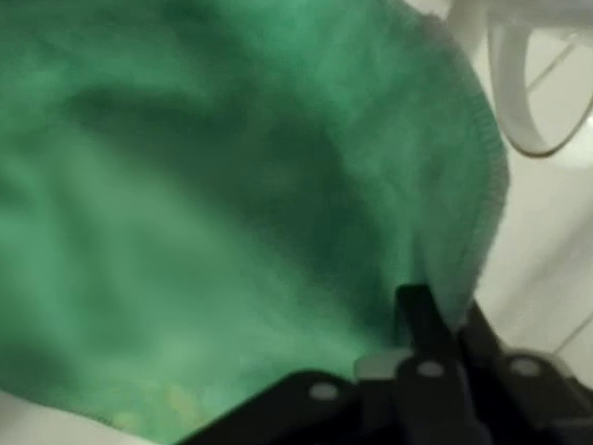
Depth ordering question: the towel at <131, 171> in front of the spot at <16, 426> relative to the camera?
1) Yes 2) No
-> 1)
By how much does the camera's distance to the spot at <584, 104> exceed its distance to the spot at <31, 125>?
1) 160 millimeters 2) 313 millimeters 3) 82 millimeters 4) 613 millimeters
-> 3)
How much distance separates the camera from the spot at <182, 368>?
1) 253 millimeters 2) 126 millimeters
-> 1)
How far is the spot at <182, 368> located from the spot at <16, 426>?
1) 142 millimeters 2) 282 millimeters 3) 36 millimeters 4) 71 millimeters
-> 4)
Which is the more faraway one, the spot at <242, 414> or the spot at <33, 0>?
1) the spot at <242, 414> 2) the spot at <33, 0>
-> 2)
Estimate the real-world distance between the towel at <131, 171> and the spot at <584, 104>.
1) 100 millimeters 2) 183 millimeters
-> 2)
